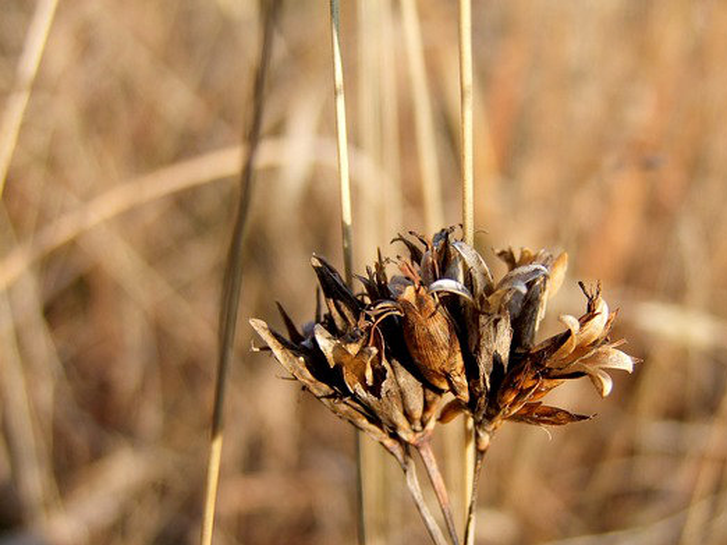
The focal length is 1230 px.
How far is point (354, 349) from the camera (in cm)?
12.2
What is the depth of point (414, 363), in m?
0.127
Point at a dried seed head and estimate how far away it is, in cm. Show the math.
Pixel: (447, 340)
Edges: (269, 346), (620, 343)
Apparent span = √((620 − 269)² + (346 − 343)²) = 351 px
Physical span ≈ 3.6 cm
Depth = focal length × physical span ÷ apparent span = 1230 × 3.6 ÷ 351 = 12.6 cm
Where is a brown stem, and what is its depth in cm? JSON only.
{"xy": [472, 517], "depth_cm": 12.6}
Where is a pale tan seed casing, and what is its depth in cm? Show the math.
Pixel: (433, 342)
Edges: (408, 286), (465, 400)
Apparent span = √((465 − 408)² + (400 − 286)²) = 127 px
Physical span ≈ 1.3 cm
Depth = focal length × physical span ÷ apparent span = 1230 × 1.3 ÷ 127 = 12.6 cm
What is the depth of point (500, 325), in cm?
12.5
